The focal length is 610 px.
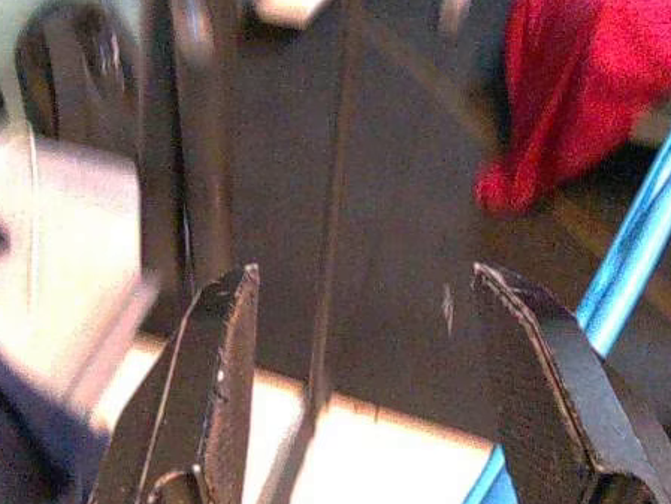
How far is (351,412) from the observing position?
107.0 centimetres

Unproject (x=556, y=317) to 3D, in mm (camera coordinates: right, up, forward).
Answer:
(31, -9, 89)

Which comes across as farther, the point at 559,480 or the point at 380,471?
the point at 380,471

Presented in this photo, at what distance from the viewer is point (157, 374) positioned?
0.264 feet

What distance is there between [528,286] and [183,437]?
56 millimetres

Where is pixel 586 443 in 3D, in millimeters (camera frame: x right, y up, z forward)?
(28, -22, 72)

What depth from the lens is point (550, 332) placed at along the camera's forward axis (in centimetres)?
8.7

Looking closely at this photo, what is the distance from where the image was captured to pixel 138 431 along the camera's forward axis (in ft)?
0.241

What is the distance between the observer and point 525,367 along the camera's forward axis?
0.089 meters

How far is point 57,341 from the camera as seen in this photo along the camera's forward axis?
70.5cm

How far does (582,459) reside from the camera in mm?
72

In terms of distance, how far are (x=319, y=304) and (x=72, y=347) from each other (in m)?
0.292

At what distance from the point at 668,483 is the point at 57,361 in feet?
2.369

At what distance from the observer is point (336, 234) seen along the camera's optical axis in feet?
2.284

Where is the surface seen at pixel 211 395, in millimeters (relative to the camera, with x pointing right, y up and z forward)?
(-16, -18, 78)

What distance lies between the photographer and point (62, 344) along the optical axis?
705 millimetres

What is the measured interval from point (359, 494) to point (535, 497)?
95.4 cm

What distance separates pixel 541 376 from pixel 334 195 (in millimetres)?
588

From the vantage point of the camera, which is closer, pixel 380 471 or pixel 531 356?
pixel 531 356

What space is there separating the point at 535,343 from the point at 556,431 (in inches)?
0.48
